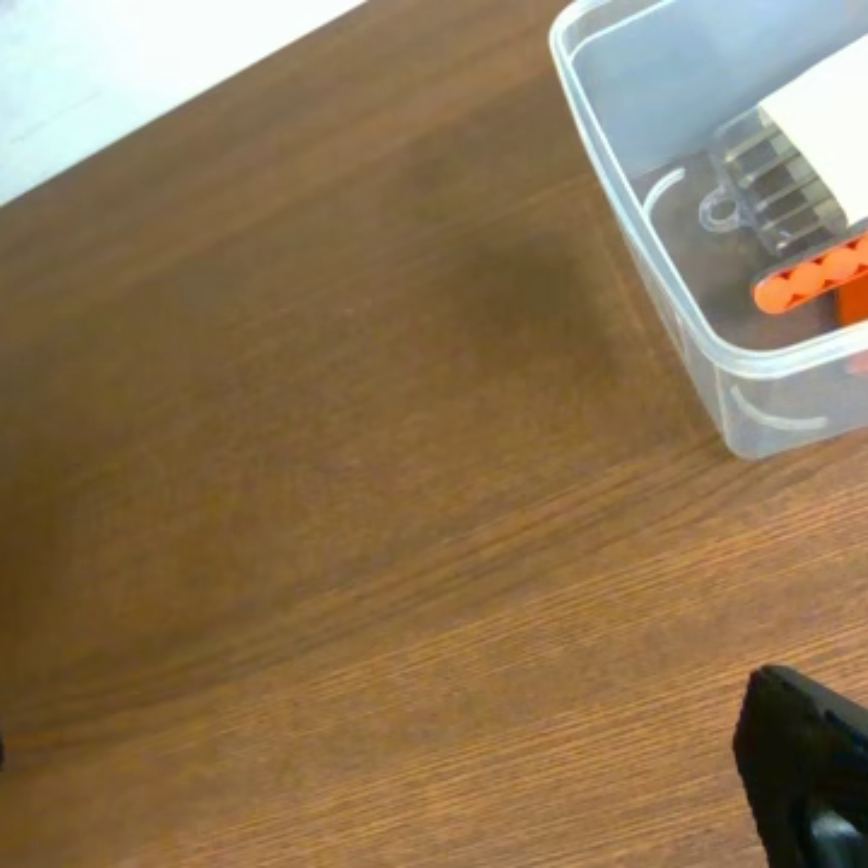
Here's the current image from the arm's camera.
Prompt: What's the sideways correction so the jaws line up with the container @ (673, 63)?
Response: 12.9cm right

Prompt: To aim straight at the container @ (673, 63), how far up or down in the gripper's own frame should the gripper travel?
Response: 6.9cm up

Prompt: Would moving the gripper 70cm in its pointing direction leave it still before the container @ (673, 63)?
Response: no

